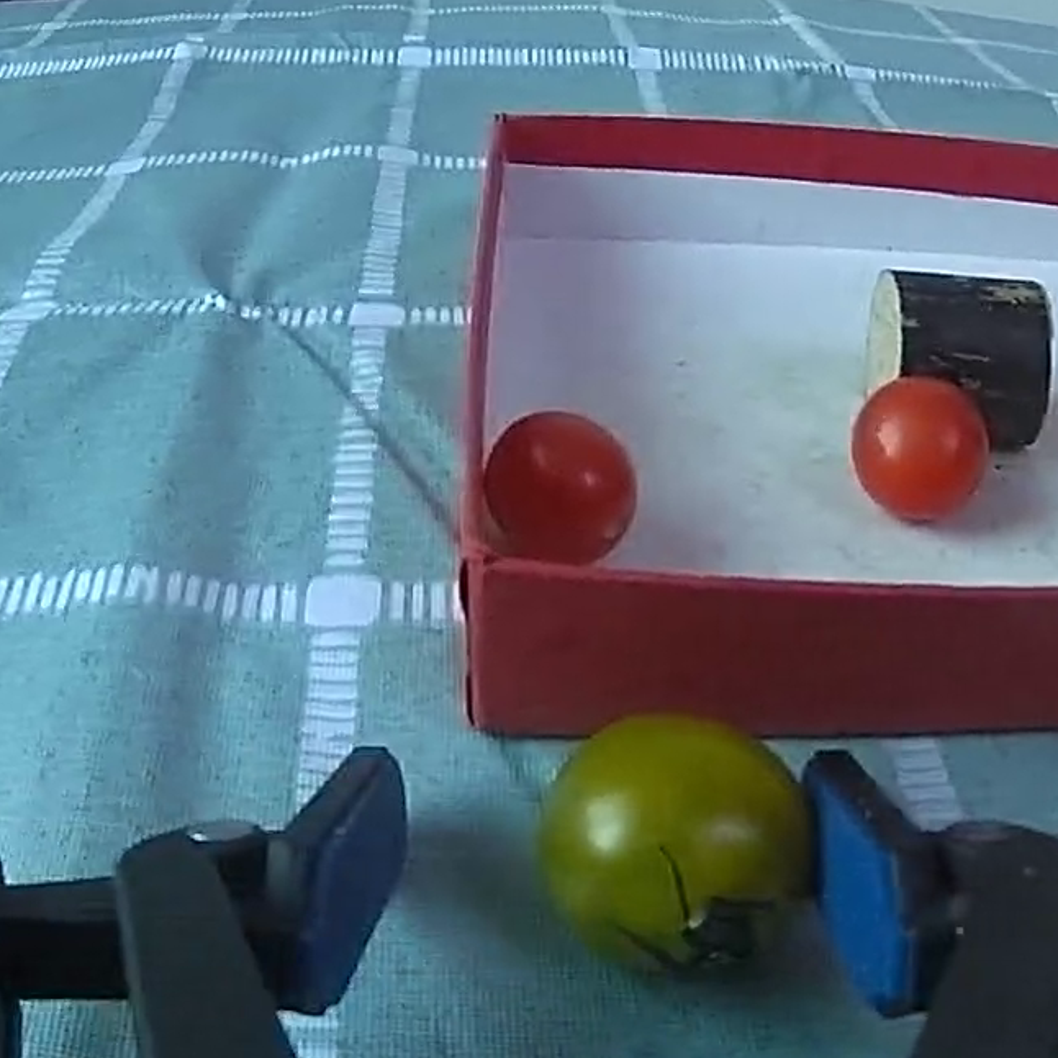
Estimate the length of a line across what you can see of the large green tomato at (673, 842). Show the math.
Real span ≈ 2.9 cm
Edge pixels: (673, 714), (673, 965)
Span in the image = 965 - 714 = 251 px
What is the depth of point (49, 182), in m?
0.341
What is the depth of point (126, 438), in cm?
23.5
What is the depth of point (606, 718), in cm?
17.7
